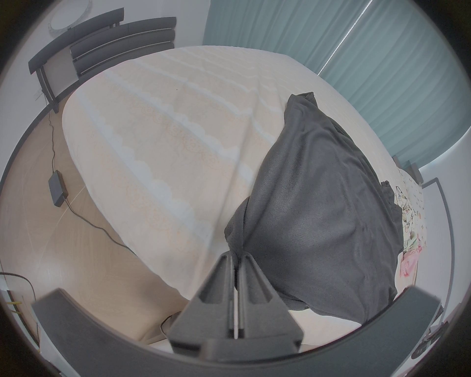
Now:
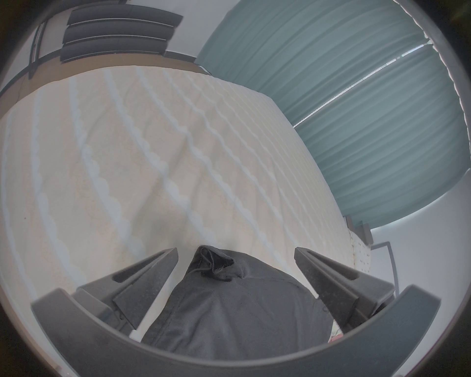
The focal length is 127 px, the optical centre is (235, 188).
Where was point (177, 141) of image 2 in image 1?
[253, 72]
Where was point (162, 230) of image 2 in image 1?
[270, 97]
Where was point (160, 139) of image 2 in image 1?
[244, 71]
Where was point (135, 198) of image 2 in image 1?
[251, 85]
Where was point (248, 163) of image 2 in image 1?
[296, 85]
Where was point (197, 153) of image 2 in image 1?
[267, 76]
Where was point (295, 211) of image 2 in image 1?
[340, 118]
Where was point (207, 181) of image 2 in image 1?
[279, 86]
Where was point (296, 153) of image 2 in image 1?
[327, 90]
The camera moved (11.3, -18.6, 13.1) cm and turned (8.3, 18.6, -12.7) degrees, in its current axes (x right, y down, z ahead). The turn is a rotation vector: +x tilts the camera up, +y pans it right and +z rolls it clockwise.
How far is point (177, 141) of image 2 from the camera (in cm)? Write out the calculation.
Same point in image 1: (253, 72)
Lens distortion: too large to triangulate
Depth by eye ≈ 19.0 cm
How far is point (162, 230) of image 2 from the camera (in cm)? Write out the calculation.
Same point in image 1: (270, 97)
Lens distortion: too large to triangulate
Depth by eye ≈ 13.0 cm
